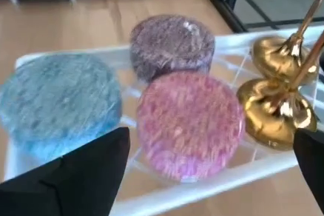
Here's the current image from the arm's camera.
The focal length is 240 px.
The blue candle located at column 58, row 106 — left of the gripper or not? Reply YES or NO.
YES
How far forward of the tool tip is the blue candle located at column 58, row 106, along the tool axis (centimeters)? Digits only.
1.5
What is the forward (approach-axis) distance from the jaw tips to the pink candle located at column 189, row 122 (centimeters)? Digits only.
1.7
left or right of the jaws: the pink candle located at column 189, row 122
left
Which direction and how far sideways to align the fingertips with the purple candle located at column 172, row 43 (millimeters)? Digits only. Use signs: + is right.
-24
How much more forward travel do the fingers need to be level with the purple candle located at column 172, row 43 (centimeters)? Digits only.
7.1
